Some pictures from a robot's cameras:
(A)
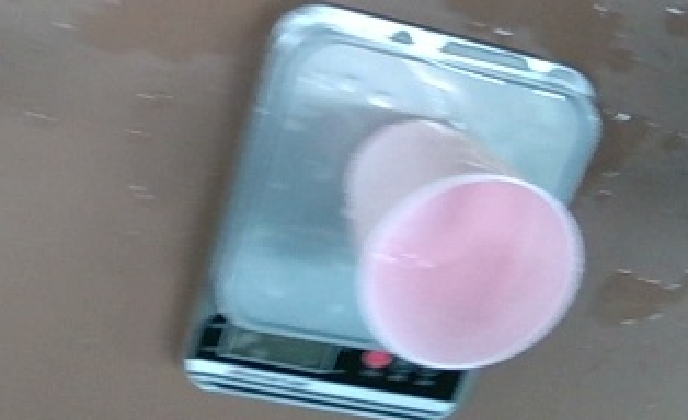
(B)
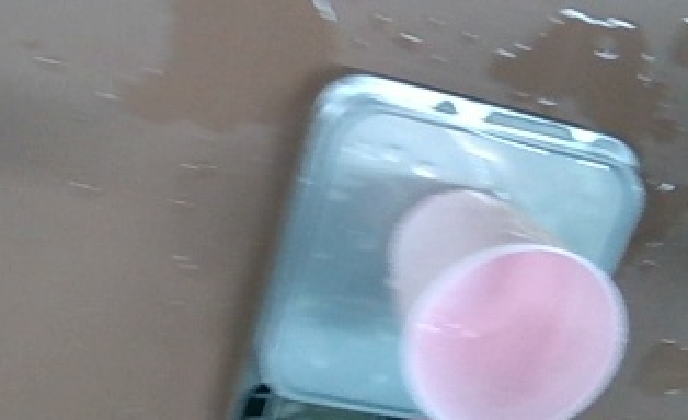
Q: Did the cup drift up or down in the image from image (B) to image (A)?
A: up
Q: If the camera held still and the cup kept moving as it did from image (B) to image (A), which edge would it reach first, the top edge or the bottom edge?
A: the top edge
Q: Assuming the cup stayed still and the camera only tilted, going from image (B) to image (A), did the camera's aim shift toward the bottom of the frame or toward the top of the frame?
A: toward the bottom of the frame
